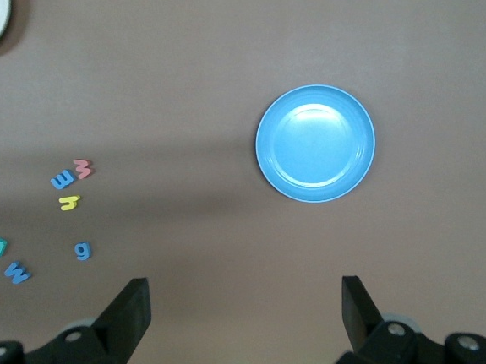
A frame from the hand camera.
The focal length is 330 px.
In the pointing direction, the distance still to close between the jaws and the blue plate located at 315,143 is 0.404 meters.
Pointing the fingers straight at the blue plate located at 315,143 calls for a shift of 0.096 meters to the right and 0.047 meters up.
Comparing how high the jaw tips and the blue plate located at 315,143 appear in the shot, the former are lower.
